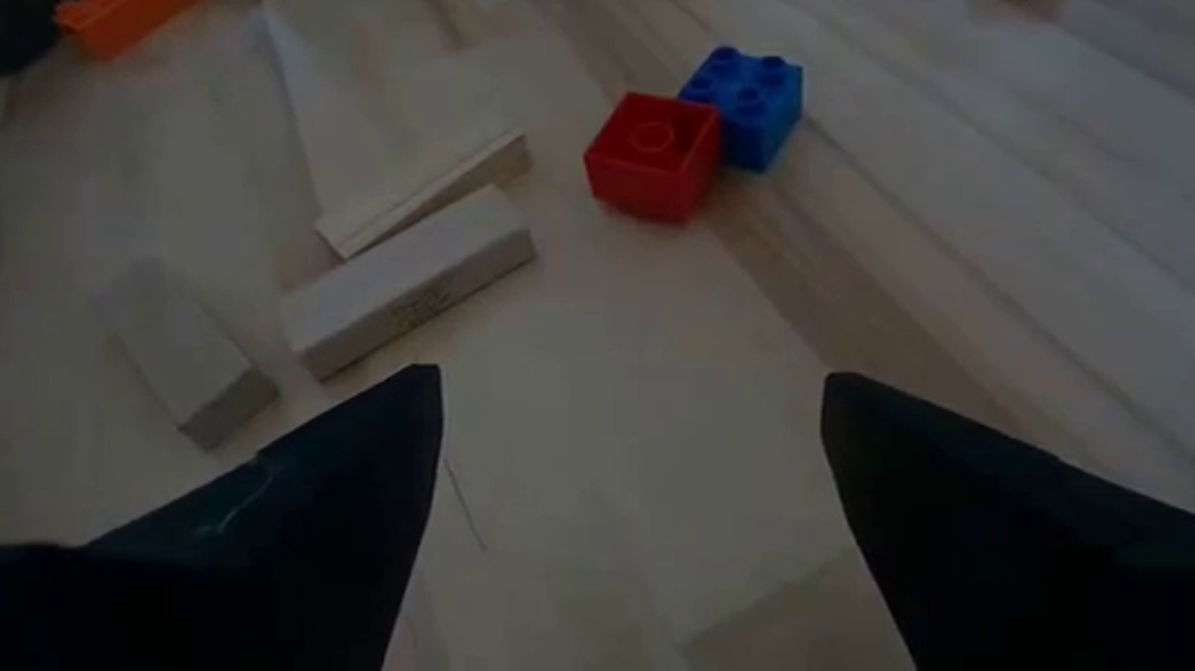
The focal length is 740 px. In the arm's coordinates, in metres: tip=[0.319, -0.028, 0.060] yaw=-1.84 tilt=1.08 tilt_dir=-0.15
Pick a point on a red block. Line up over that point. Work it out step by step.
Red block: pixel (651, 154)
Spot straight below the gripper: (691, 560)
Error right in the image: about 0.002 m
Error up in the image: about 0.112 m
Image right, in the arm's axes = (cos(yaw), sin(yaw)) = (cos(-1.84), sin(-1.84)) = (-0.266, -0.964)
Image up, in the arm's axes = (-sin(yaw), cos(yaw)) = (0.964, -0.266)
Move = error right * image right + error up * image up = 0.002 * (-0.266, -0.964) + 0.112 * (0.964, -0.266) = (0.107, -0.032) m
Goal = tip + move = (0.319, -0.028) + (0.107, -0.032) = (0.426, -0.060) m
Length of the move = sqrt(0.107^2 + (-0.032)^2) = 0.112 m
Lined up before the move (within 0.02 m)? 0.112 >= 0.02, so no
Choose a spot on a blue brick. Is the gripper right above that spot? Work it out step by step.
Blue brick: pixel (753, 86)
Spot straight below the gripper: (691, 560)
Error right in the image: about 0.035 m
Error up in the image: about 0.133 m
Image right, in the arm's axes = (cos(yaw), sin(yaw)) = (cos(-1.84), sin(-1.84)) = (-0.266, -0.964)
Image up, in the arm's axes = (-sin(yaw), cos(yaw)) = (0.964, -0.266)
Move = error right * image right + error up * image up = 0.035 * (-0.266, -0.964) + 0.133 * (0.964, -0.266) = (0.119, -0.069) m
Goal = tip + move = (0.319, -0.028) + (0.119, -0.069) = (0.438, -0.097) m
Length of the move = sqrt(0.119^2 + (-0.069)^2) = 0.138 m
Lined up (within 0.02 m)? 0.138 >= 0.02, so no
